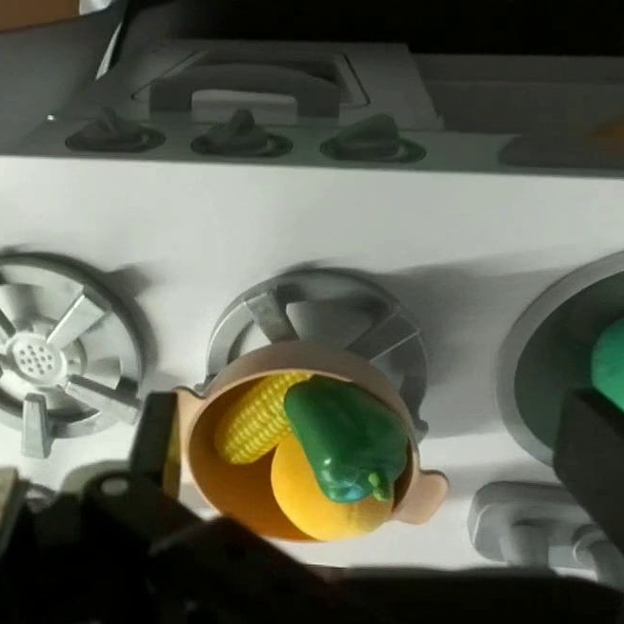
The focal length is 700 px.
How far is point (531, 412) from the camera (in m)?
0.419
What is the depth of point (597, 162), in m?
0.353
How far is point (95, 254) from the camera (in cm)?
40.0
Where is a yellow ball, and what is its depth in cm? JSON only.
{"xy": [330, 520], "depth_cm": 35.4}
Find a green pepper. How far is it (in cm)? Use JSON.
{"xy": [351, 434], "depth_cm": 31.0}
